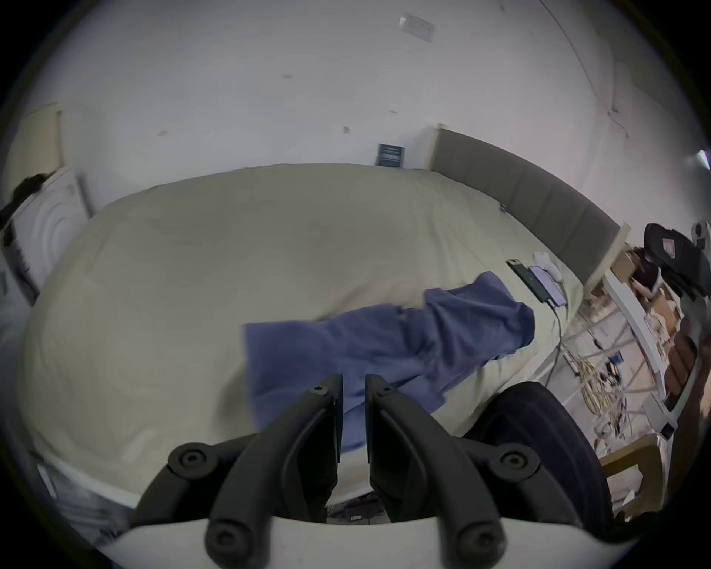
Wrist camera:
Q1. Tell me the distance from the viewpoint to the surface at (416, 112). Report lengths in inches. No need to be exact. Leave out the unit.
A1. 39

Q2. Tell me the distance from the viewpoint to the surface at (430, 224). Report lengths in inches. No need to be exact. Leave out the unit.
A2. 23

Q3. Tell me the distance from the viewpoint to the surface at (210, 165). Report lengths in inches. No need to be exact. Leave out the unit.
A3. 32

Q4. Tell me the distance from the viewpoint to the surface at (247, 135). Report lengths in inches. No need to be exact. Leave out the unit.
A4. 31

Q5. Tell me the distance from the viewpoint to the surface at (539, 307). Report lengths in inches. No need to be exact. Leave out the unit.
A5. 16

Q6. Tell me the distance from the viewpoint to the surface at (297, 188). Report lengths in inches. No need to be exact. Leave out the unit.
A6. 27

